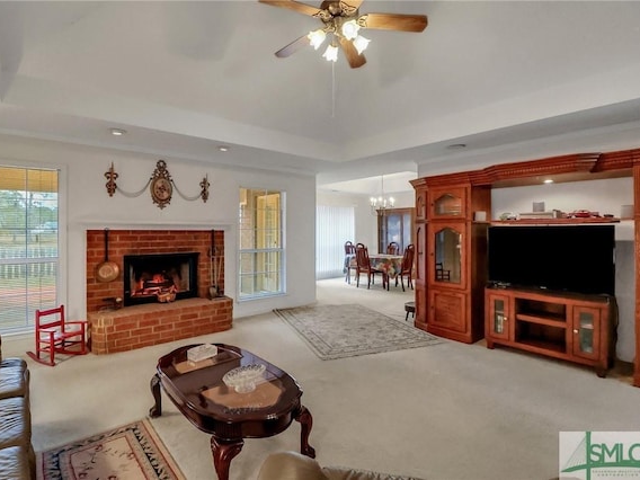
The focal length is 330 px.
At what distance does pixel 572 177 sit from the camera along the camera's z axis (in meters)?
3.57

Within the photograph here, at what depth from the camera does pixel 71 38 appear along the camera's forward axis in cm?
252

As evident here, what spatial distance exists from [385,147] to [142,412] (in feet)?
12.7

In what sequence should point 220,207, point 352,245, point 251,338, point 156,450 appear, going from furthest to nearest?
point 352,245 > point 220,207 > point 251,338 > point 156,450

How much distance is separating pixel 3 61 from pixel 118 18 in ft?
3.40

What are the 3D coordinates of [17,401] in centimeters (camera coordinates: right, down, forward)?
(-169, 90, 183)

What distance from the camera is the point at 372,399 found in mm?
2711

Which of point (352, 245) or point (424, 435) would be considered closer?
point (424, 435)

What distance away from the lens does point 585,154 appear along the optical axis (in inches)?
125

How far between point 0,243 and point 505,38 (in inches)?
204

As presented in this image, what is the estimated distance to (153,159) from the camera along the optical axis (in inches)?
170

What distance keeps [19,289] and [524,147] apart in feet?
19.5

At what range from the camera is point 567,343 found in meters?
3.39

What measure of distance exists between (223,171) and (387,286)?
4.71 m

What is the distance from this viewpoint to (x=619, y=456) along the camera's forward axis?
6.63 feet

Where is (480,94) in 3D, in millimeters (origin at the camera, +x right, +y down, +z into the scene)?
(1589, -1446, 3332)

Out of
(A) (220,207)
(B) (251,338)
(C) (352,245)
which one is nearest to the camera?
(B) (251,338)

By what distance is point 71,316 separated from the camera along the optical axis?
3797 millimetres

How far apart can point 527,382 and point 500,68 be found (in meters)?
2.82

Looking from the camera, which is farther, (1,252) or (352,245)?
(352,245)

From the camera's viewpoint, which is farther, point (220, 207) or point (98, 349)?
point (220, 207)

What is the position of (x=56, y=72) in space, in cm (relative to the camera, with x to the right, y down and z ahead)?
(-225, -143, 281)

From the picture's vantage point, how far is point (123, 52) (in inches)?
106
